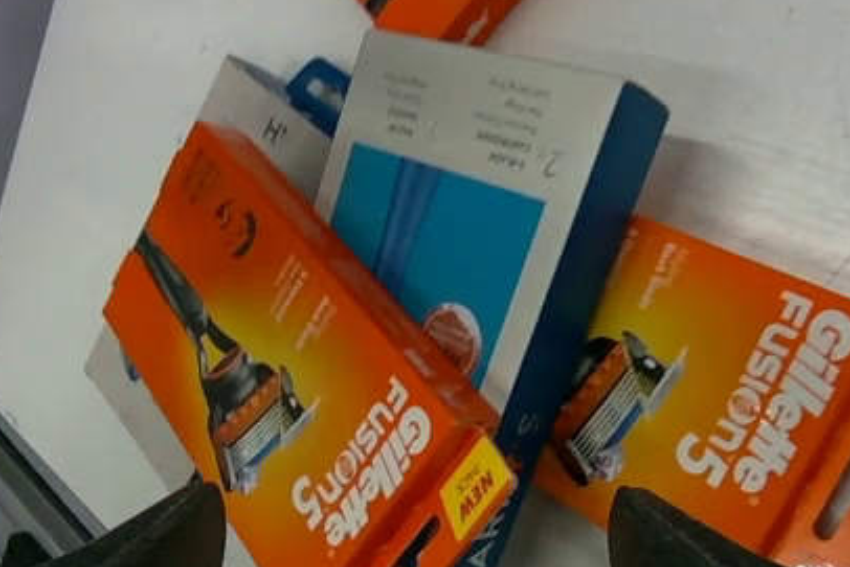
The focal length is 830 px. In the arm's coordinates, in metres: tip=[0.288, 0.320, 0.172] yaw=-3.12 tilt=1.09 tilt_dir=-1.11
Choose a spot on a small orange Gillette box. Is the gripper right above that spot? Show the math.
Small orange Gillette box: at (744, 390)
Spot straight below the gripper: (691, 469)
Offset right in the picture ≈ 0.017 m
Offset up in the picture ≈ 0.025 m
Picture right, in the arm's axes = (cos(yaw), sin(yaw)) = (cos(-3.12), sin(-3.12)) = (-1.000, -0.022)
Picture up, in the arm's axes = (-sin(yaw), cos(yaw)) = (0.022, -1.000)
Move = offset right × picture right + offset up × picture up = 0.017 × (-1.000, -0.022) + 0.025 × (0.022, -1.000) = (-0.016, -0.025) m
Goal = tip + move = (0.288, 0.320) + (-0.016, -0.025) = (0.272, 0.295) m
Length of the move = √((-0.016)² + (-0.025)²) = 0.030 m
Lined up (within 0.02 m)? 0.030 ≥ 0.02, so no
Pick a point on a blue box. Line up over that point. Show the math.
Blue box: at (484, 178)
Spot straight below the gripper: (691, 469)
Offset right in the picture ≈ -0.052 m
Offset up in the picture ≈ 0.093 m
Picture right, in the arm's axes = (cos(yaw), sin(yaw)) = (cos(-3.12), sin(-3.12)) = (-1.000, -0.022)
Picture up, in the arm's axes = (-sin(yaw), cos(yaw)) = (0.022, -1.000)
Move = offset right × picture right + offset up × picture up = -0.052 × (-1.000, -0.022) + 0.093 × (0.022, -1.000) = (0.054, -0.092) m
Goal = tip + move = (0.288, 0.320) + (0.054, -0.092) = (0.342, 0.228) m
Length of the move = √(0.054² + (-0.092)²) = 0.107 m
Lined up before the move (within 0.02 m)? 0.107 ≥ 0.02, so no
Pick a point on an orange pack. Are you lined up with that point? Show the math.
Orange pack: at (310, 400)
Spot straight below the gripper: (691, 469)
Offset right in the picture ≈ -0.109 m
Offset up in the picture ≈ 0.022 m
Picture right, in the arm's axes = (cos(yaw), sin(yaw)) = (cos(-3.12), sin(-3.12)) = (-1.000, -0.022)
Picture up, in the arm's axes = (-sin(yaw), cos(yaw)) = (0.022, -1.000)
Move = offset right × picture right + offset up × picture up = -0.109 × (-1.000, -0.022) + 0.022 × (0.022, -1.000) = (0.109, -0.020) m
Goal = tip + move = (0.288, 0.320) + (0.109, -0.020) = (0.397, 0.300) m
Length of the move = √(0.109² + (-0.020)²) = 0.111 m
Lined up (within 0.02 m)? 0.111 ≥ 0.02, so no
